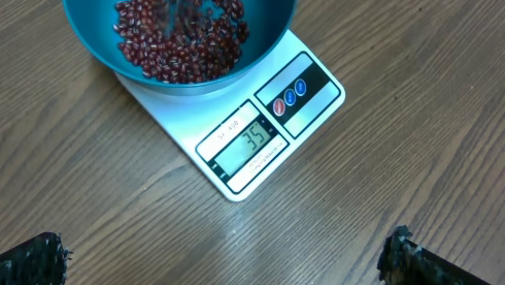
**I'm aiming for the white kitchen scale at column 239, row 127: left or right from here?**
right

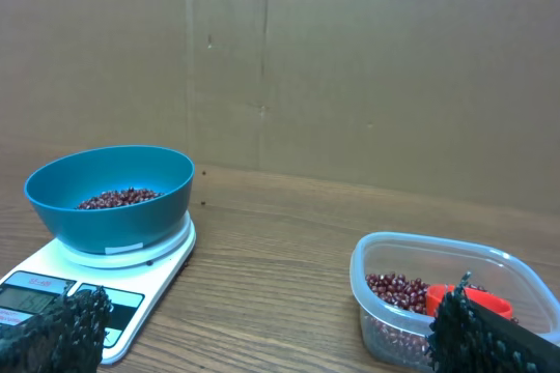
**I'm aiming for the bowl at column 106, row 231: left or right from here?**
left

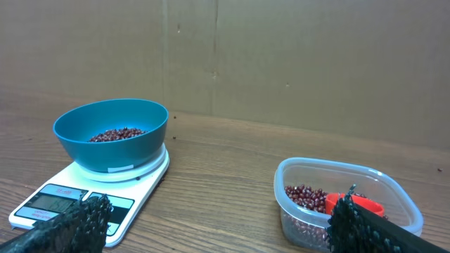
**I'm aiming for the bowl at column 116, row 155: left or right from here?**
left

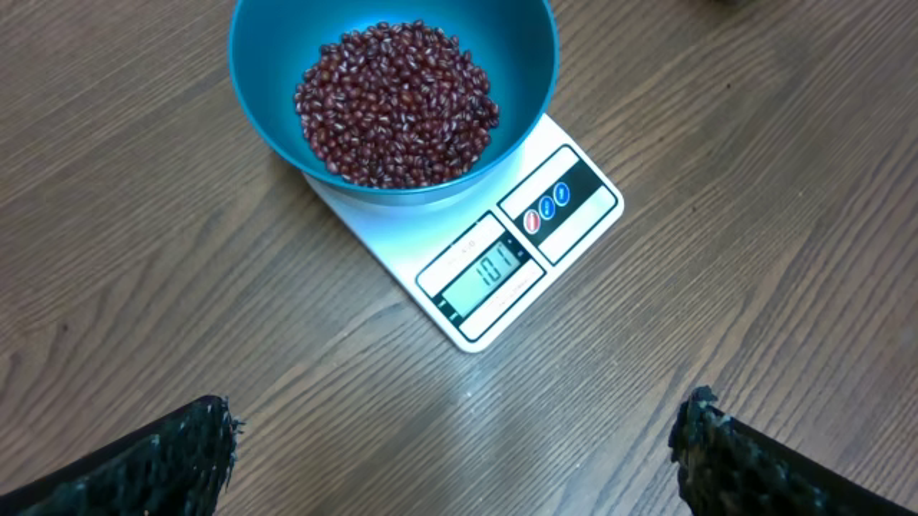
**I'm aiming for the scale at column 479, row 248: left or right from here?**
right

